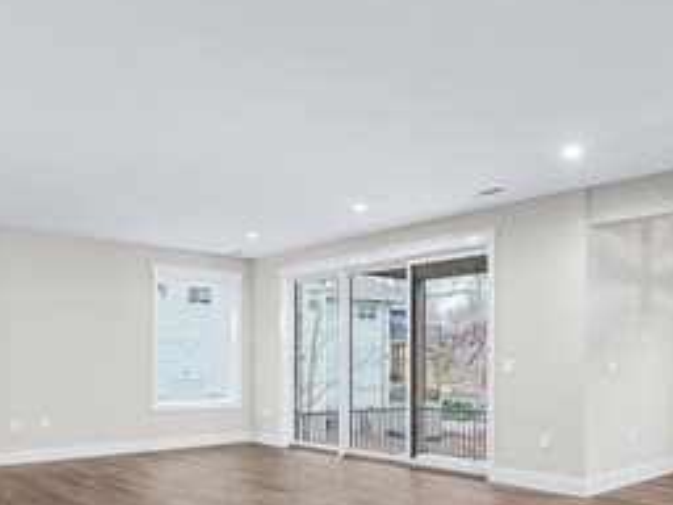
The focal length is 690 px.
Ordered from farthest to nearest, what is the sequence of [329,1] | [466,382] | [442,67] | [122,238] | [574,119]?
[122,238] → [466,382] → [574,119] → [442,67] → [329,1]

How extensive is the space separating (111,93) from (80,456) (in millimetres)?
5426

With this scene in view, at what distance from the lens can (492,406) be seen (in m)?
6.25

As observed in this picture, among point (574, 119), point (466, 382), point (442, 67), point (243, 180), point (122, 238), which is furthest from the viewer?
point (122, 238)

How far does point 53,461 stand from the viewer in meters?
7.80

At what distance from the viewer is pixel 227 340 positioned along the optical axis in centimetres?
967

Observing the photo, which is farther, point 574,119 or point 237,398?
point 237,398

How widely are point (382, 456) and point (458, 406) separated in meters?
1.14

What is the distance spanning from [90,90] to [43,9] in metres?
0.87

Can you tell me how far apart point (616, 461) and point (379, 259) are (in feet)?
11.1

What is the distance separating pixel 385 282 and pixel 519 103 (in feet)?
14.3

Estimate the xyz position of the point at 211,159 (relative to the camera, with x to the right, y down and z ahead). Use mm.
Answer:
(-863, -627, 5237)

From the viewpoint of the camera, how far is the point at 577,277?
574cm

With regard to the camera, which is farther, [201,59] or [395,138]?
[395,138]

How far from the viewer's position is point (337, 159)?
5149 mm

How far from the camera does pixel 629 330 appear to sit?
6.11 metres

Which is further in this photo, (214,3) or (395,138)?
(395,138)

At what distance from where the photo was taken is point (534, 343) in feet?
19.7

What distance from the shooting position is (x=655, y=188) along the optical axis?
5.29 m

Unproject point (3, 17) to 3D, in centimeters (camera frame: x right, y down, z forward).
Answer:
(-138, -96, 328)

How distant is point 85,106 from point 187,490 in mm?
3391

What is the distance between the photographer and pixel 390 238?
304 inches

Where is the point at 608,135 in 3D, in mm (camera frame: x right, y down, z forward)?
(1792, -741, 4467)
